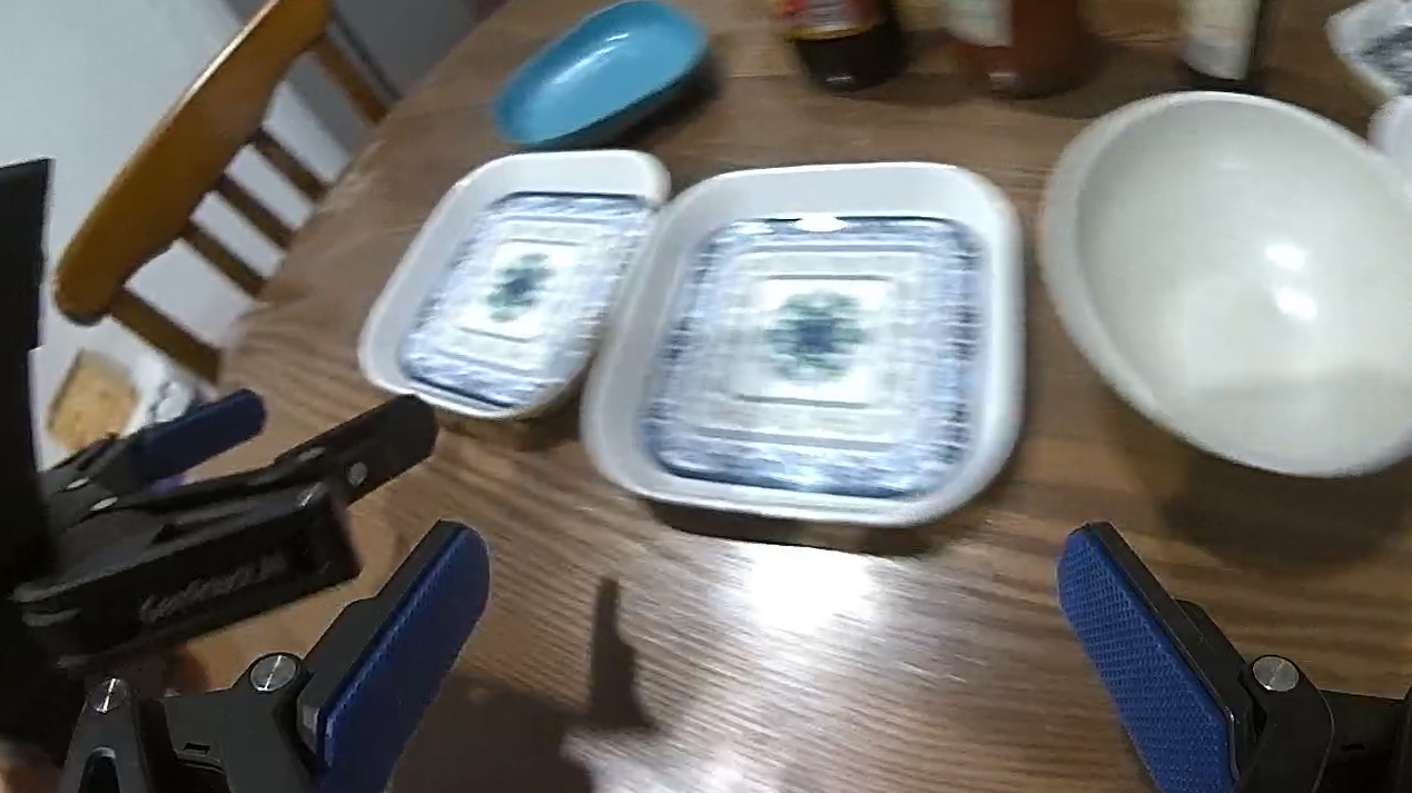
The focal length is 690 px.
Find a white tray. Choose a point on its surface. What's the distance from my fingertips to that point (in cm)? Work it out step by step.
Where the fingertips would meet: pixel (778, 517), depth ≈ 12.9 cm
White tray: pixel (812, 327), depth ≈ 26.1 cm
Ahead = object depth − fingertip depth = 26.1 − 12.9 = 13.2 cm
Right of the fingertips ≈ 1.4 cm
Down from the fingertips ≈ -3.7 cm
Straight-line distance = √(ahead² + right² + down²) = √(13.2² + 1.4² + (-3.7)²) = 13.8 cm
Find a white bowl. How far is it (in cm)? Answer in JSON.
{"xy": [1252, 277], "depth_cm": 21.0}
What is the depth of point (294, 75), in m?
1.39
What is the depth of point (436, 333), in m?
0.32
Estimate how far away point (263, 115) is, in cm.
56.4
